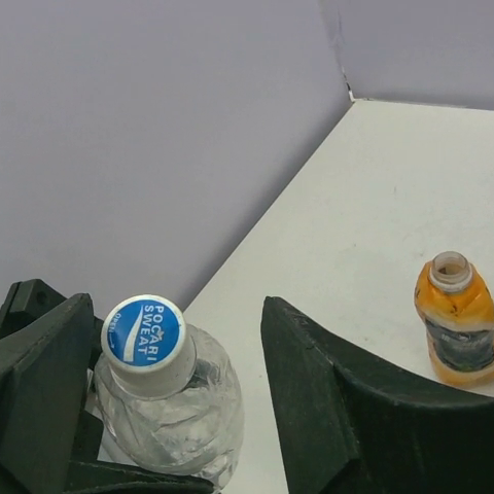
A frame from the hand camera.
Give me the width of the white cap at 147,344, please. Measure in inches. The white cap at 147,344: about 1.1 inches.
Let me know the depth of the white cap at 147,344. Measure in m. Roughly 0.146 metres from the viewpoint.
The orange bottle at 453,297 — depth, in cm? Depth: 36.8 centimetres.
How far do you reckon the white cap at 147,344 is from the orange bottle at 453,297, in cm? It's about 32.3 centimetres.
